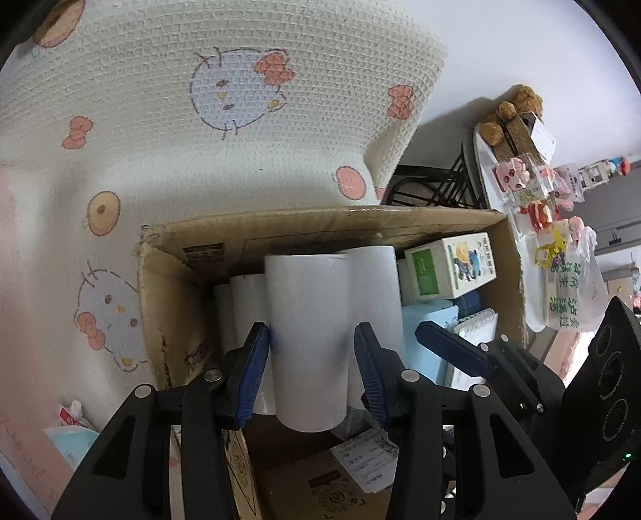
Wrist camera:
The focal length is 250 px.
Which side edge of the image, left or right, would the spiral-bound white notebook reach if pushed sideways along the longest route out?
Left
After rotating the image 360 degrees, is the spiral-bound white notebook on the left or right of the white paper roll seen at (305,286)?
Right
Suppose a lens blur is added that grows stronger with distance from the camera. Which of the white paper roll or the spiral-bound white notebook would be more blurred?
The spiral-bound white notebook
